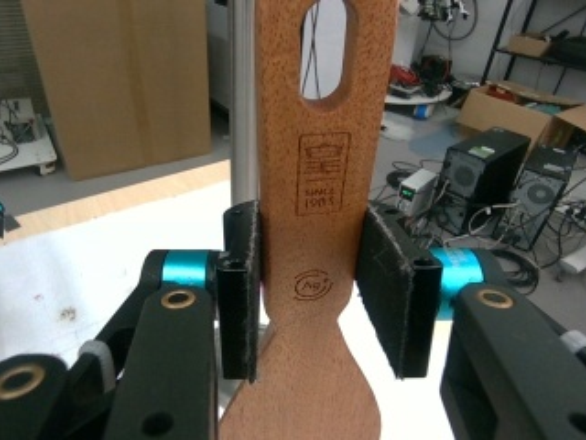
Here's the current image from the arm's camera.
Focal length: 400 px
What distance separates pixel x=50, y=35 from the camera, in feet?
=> 5.1 feet
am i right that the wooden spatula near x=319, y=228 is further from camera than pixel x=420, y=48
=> No
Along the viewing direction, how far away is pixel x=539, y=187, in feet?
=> 5.0 feet
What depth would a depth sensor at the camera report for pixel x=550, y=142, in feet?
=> 7.5 feet
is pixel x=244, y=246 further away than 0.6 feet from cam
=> No
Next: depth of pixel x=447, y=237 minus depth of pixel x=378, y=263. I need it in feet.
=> 5.4 feet
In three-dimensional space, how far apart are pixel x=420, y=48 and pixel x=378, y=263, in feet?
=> 12.0 feet
